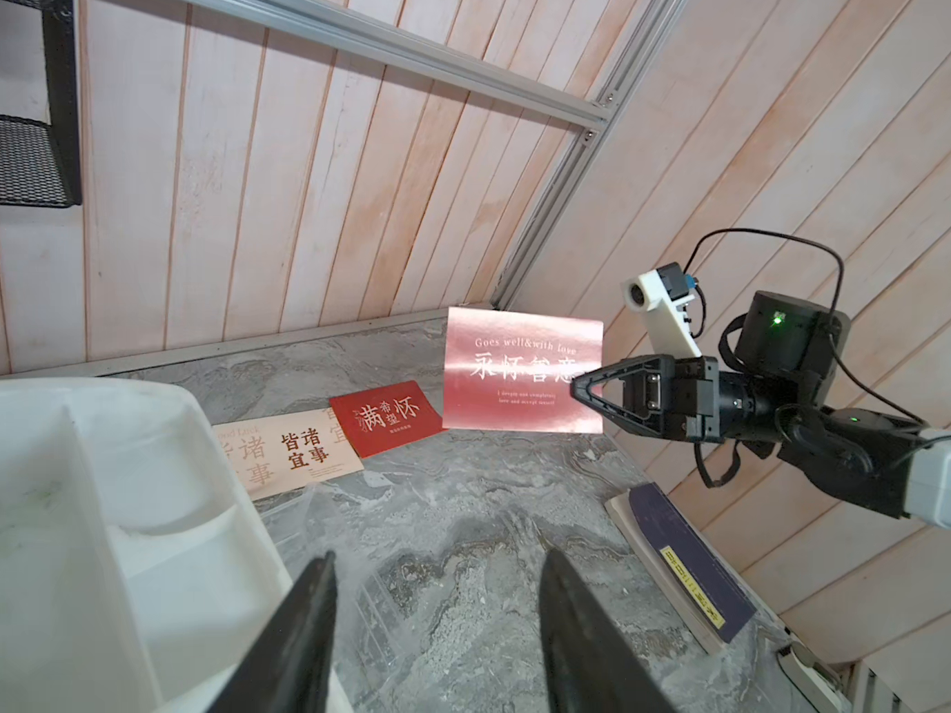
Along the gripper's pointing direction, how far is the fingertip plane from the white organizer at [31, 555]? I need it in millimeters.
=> about 65 millimeters
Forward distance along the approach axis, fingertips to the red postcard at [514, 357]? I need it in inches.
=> about 10.4 inches
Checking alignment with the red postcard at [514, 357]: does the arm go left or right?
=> right
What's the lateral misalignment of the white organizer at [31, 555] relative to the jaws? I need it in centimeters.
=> left by 16.7 centimeters
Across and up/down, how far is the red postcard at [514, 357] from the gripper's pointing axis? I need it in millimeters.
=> right by 65 millimeters, then down by 121 millimeters
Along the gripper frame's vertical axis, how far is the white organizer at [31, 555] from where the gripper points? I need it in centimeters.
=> down by 8.3 centimeters
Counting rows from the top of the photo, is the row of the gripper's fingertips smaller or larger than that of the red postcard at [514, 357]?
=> larger
